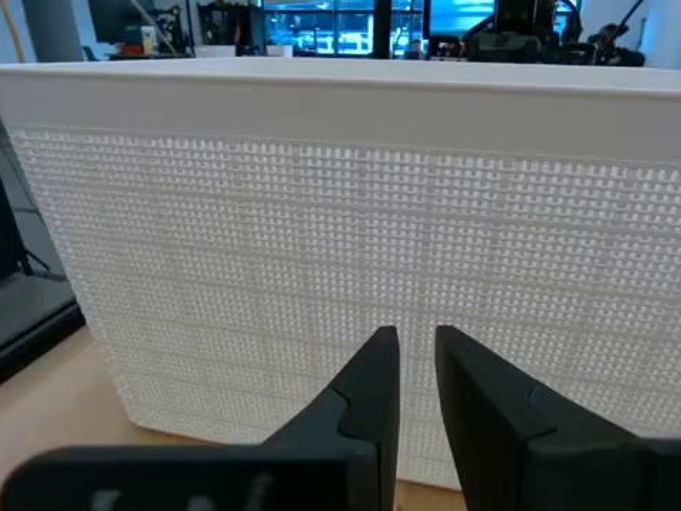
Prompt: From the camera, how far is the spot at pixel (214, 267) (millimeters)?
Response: ~224 mm.

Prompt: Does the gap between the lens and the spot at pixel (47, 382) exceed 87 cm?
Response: No.

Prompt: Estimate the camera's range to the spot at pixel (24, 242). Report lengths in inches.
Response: ~99.0 in.

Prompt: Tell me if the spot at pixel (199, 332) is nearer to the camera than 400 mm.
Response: Yes.

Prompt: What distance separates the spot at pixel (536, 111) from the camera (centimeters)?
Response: ~15.3 cm.

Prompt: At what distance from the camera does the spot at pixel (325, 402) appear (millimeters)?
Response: ~69 mm.

